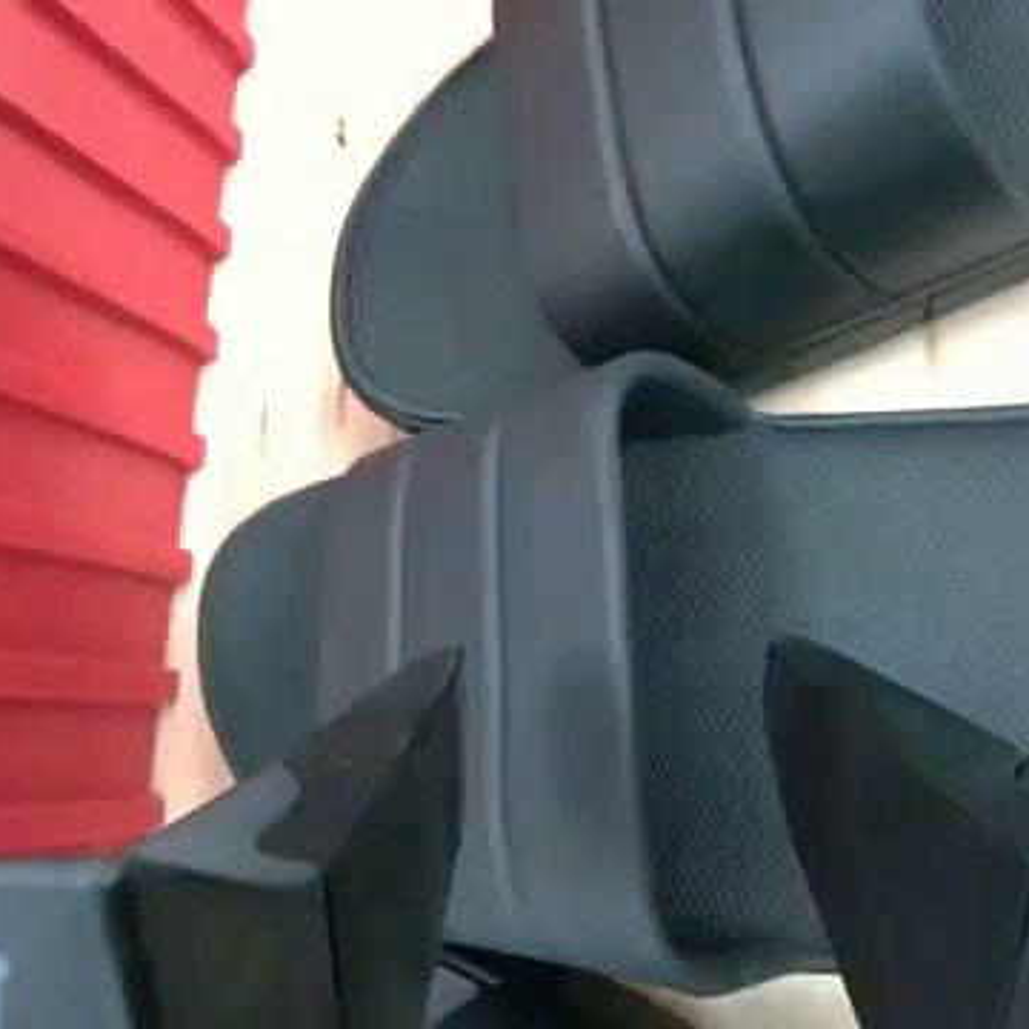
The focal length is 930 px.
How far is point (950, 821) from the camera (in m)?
0.067
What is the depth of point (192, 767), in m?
0.237
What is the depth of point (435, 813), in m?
0.085
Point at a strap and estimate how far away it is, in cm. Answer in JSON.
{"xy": [473, 555], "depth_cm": 14.5}
